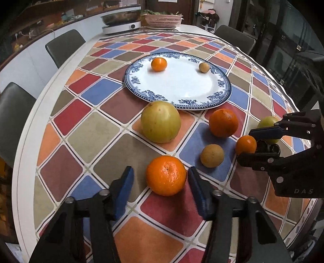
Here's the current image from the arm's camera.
(1) Is the mandarin @ 166,175's width under 0.053 metres? Answer in JSON.
Solution: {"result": true}
(2) Could a parallel gripper set to 0.1 metres close around the large yellow-green fruit @ 160,121? Answer in JSON.
Solution: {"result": true}
